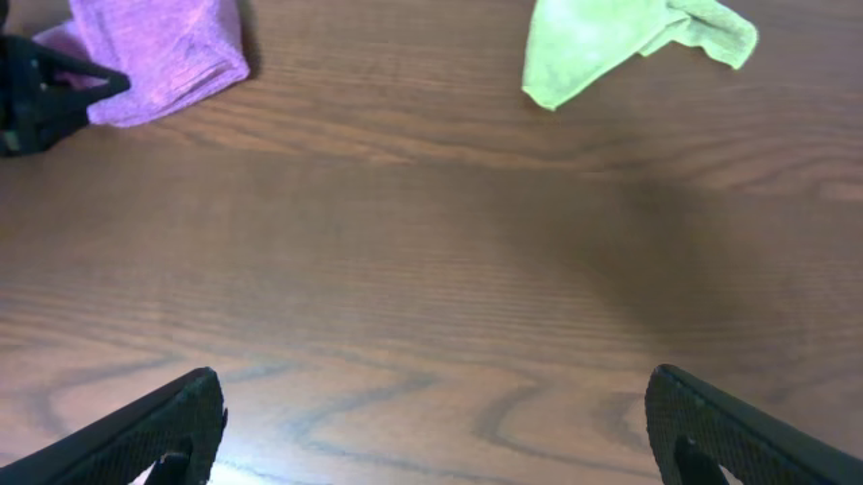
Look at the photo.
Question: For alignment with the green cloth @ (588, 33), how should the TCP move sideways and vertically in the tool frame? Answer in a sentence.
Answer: Shift it 0.151 m to the right and 0.079 m up.

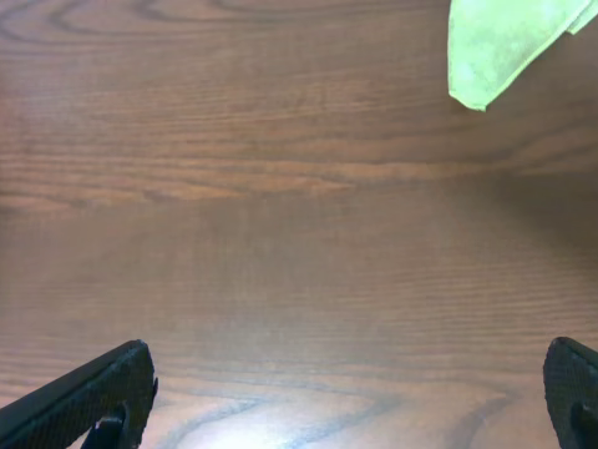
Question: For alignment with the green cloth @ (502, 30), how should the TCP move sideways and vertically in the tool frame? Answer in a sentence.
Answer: Shift it 0.147 m to the right and 0.079 m up.

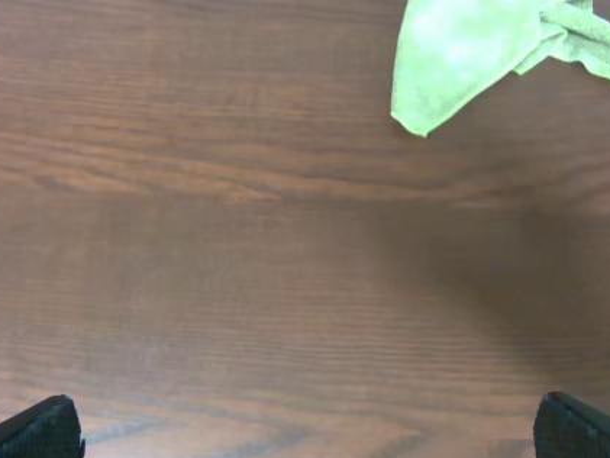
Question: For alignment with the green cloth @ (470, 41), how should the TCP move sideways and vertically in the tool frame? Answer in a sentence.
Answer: Shift it 0.150 m to the right and 0.075 m up.

